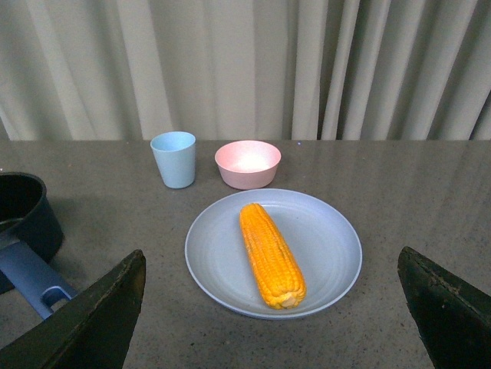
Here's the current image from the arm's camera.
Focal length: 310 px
<question>Ignore everything else; how wide is the corn, in millimeters? Roughly is fine.</question>
<answer>49 millimeters</answer>
<question>When you look at this photo, can you tell me which of the two, the plate or the corn, is positioned farther away from the camera that took it?</question>
<answer>the plate</answer>
